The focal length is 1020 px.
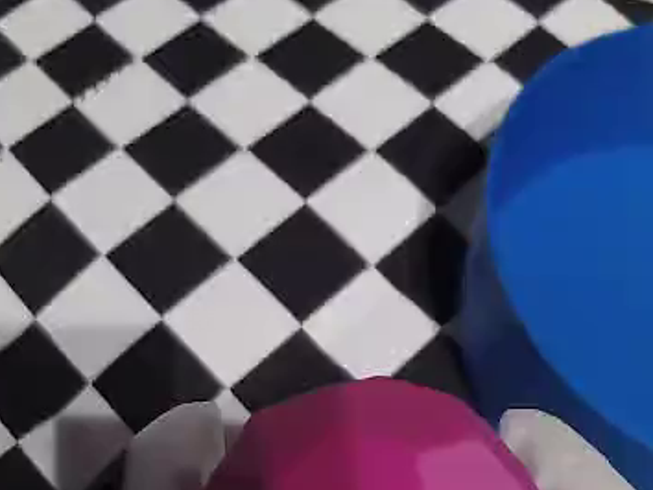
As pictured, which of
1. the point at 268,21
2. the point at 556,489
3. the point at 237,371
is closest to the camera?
the point at 556,489

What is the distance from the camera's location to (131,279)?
0.685 feet

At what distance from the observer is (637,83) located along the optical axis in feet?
0.688

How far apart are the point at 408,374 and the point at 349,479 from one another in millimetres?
116

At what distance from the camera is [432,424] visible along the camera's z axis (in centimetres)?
9.0

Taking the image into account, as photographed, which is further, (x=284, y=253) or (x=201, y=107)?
(x=201, y=107)

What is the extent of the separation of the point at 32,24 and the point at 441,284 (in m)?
0.128

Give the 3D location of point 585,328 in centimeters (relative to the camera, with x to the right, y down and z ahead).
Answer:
(5.4, 1.7, 20.6)

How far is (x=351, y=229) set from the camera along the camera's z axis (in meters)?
0.216

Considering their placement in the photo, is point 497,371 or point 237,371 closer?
point 497,371

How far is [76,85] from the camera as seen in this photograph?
23.8 cm

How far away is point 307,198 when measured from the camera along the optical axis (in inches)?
8.63

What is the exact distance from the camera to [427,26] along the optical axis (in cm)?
24.7

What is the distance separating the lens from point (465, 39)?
24.5cm

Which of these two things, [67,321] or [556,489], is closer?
[556,489]

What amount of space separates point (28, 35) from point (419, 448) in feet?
0.646

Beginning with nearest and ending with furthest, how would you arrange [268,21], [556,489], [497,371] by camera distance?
[556,489] → [497,371] → [268,21]

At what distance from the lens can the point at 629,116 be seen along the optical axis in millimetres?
220

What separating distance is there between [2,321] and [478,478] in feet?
0.472

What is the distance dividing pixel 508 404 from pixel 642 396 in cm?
3.8

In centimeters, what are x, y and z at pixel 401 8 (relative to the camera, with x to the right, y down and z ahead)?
(1.8, -6.0, 25.0)

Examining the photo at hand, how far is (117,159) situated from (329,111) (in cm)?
5.0

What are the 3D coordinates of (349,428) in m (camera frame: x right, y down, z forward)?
(0.002, 0.016, 0.088)
